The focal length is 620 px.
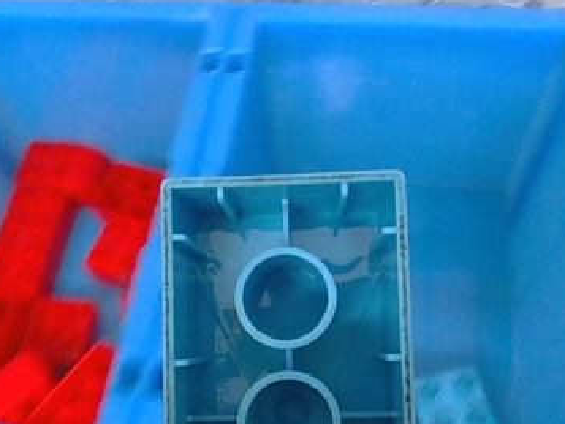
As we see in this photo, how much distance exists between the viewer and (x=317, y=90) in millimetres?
300

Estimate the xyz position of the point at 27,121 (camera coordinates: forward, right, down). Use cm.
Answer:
(34.8, -14.2, -5.0)

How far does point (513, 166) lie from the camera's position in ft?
1.05

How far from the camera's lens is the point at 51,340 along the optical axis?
0.30 metres

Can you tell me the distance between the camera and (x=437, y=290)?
0.31m

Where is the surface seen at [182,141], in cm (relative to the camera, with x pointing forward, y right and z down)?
(24.0, -3.8, -2.7)

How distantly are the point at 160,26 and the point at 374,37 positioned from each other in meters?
0.10

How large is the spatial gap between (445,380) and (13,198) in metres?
0.25

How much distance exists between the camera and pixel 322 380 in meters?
0.08

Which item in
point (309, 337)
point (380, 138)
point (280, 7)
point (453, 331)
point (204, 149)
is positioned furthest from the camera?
point (380, 138)

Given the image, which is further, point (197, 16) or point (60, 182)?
point (60, 182)

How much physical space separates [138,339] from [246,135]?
4.06 inches

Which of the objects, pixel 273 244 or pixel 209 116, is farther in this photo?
pixel 209 116

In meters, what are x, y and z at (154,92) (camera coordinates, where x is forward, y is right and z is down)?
(0.318, -0.065, -0.060)

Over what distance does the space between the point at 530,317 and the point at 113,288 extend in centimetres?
20.9

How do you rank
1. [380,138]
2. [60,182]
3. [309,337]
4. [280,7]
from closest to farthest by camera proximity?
[309,337] < [280,7] < [380,138] < [60,182]

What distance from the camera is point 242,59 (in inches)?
10.40

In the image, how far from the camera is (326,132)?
32.3 centimetres

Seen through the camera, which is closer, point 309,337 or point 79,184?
point 309,337

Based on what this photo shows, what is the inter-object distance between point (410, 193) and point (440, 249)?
0.04 metres

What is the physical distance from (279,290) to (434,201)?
271mm

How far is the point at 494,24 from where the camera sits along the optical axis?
0.26m

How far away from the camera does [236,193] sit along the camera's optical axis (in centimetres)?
8.2
